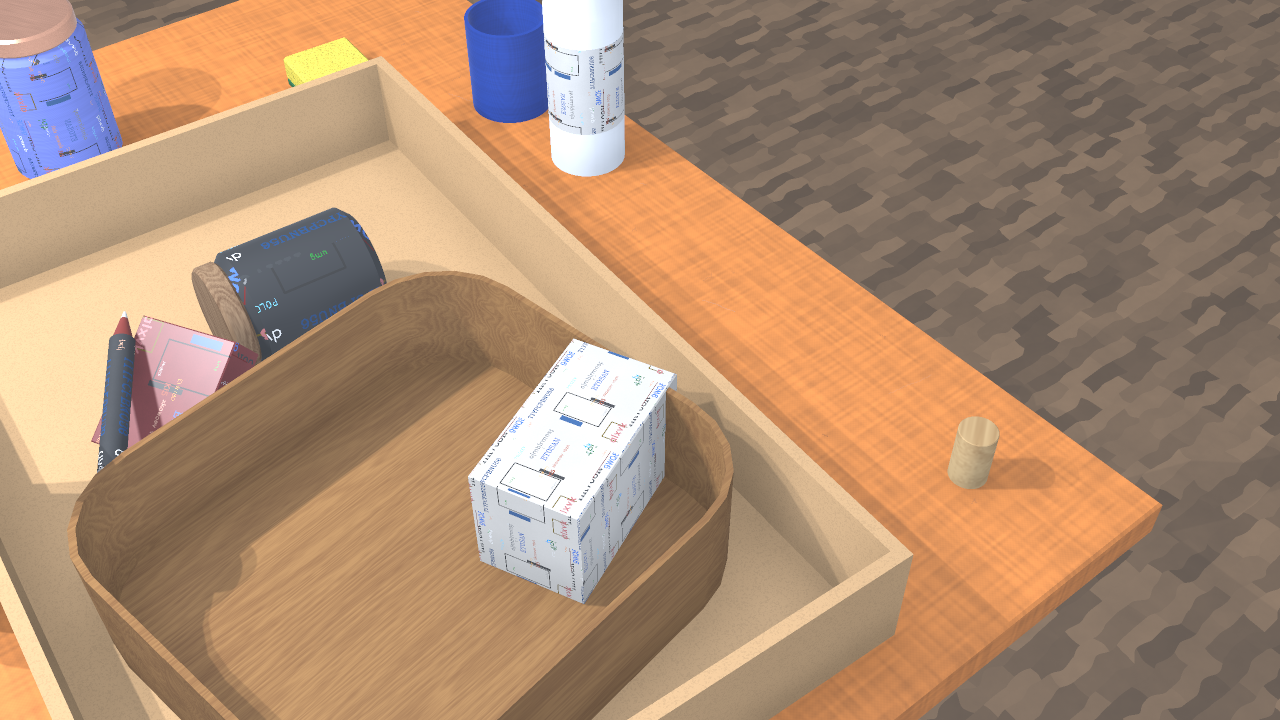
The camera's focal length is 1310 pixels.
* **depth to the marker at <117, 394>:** 78.4cm.
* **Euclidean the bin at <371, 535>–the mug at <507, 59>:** 44.5cm.
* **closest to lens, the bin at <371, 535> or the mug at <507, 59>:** The bin.
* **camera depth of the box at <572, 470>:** 72.0cm.
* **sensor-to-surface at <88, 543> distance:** 71.1cm.
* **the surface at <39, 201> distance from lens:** 92.8cm.
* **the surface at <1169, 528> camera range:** 168.9cm.
